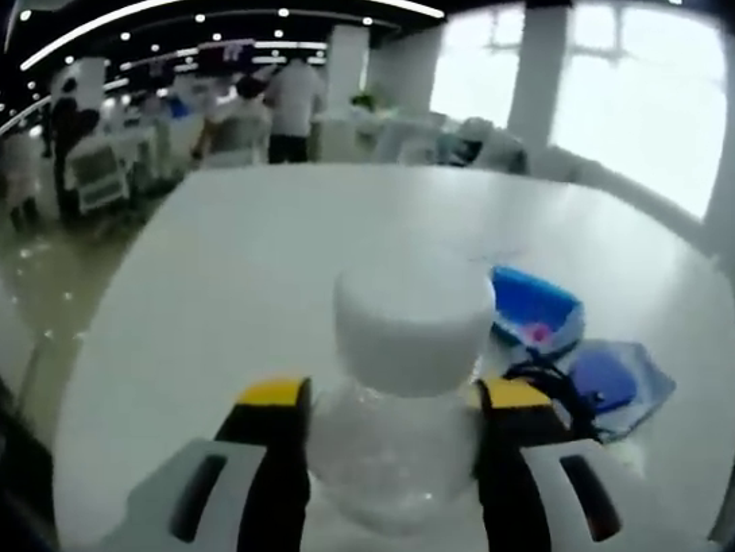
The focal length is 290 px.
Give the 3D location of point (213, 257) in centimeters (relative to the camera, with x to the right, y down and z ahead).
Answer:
(-21.8, -2.4, 36.3)

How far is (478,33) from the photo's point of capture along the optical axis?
8.587 ft

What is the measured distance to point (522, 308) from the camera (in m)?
0.28

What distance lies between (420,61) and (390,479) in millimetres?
5479

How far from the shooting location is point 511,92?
2.50 meters

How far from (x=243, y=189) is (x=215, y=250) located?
0.27 metres

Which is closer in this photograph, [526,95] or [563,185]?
[563,185]

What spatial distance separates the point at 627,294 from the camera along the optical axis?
37.6 cm

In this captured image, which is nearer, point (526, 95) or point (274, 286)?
point (274, 286)

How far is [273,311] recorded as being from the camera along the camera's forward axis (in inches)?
11.58

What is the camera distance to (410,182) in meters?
0.74

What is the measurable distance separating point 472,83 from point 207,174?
3.78m

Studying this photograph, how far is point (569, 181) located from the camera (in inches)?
83.01

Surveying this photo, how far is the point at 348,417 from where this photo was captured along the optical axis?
3.08 inches

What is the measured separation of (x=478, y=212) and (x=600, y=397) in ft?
1.68

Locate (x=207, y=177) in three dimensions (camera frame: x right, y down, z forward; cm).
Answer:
(-44.4, -26.0, 66.1)

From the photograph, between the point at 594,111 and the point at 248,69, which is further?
the point at 248,69
